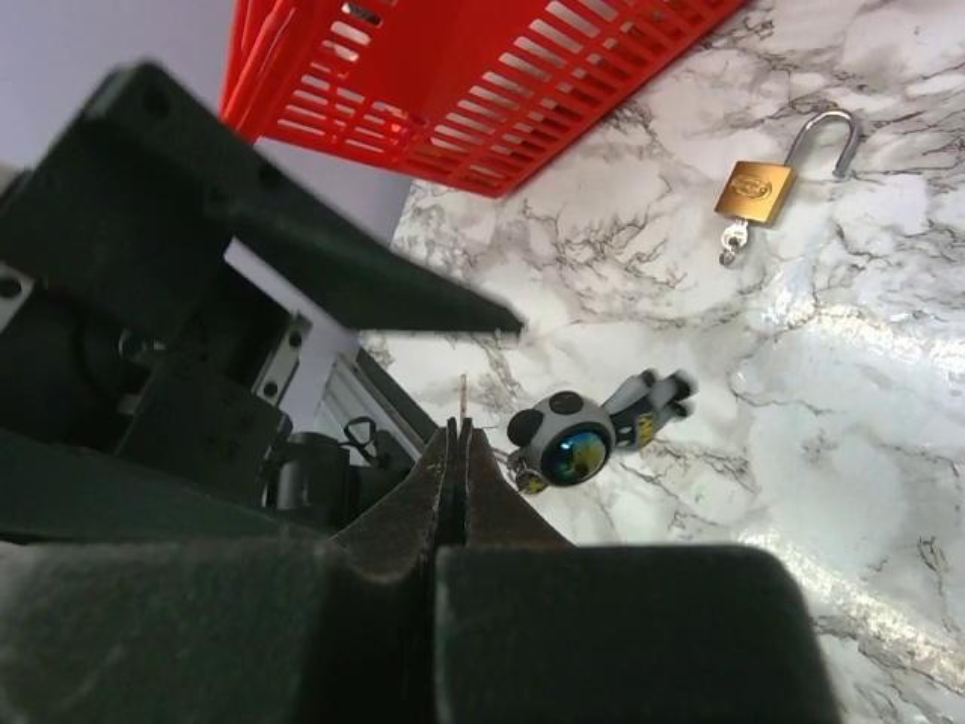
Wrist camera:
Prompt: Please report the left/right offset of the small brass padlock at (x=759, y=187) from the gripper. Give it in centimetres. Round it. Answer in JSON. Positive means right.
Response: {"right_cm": 16}

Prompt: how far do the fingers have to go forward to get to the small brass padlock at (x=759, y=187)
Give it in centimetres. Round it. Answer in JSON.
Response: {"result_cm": 20}

